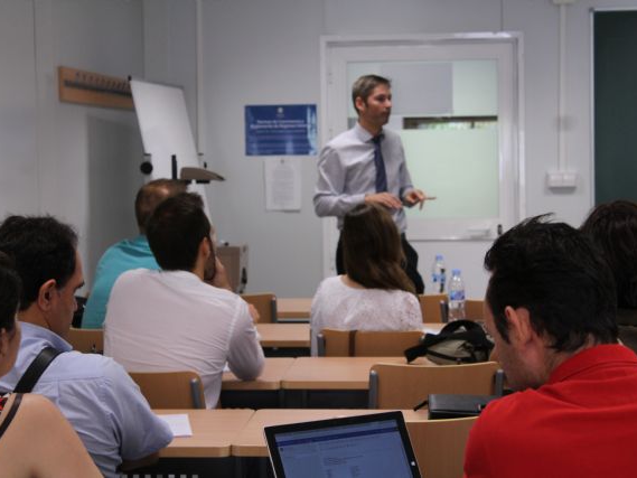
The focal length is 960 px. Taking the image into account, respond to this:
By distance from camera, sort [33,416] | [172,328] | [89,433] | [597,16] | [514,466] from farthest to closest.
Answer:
[597,16], [172,328], [89,433], [33,416], [514,466]

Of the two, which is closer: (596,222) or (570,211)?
(596,222)

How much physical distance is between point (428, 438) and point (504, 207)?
541 cm

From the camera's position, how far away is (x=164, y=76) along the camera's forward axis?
7.85m

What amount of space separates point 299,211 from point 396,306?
3.86 meters

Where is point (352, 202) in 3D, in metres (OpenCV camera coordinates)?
(0.20, -0.22, 5.77)

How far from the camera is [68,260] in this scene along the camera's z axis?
250cm

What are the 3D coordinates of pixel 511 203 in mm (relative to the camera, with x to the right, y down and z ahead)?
(1545, -287, 7683)

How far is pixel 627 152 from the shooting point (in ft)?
24.6

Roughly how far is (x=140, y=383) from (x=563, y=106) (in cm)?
539

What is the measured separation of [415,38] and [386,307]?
407 cm

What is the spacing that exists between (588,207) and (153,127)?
11.3ft

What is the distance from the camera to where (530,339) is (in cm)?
156

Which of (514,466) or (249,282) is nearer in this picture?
(514,466)

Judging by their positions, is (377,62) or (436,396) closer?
(436,396)

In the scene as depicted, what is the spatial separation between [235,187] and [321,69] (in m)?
1.18

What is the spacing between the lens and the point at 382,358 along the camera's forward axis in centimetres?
381

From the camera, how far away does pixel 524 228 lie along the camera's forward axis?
162cm

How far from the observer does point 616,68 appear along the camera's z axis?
7510 millimetres

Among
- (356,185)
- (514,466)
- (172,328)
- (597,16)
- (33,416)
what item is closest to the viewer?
(514,466)

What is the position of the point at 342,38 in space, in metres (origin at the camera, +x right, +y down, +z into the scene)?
(0.19, -1.60, 7.66)

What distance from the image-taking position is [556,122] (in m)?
7.58

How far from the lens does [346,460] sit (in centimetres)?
216
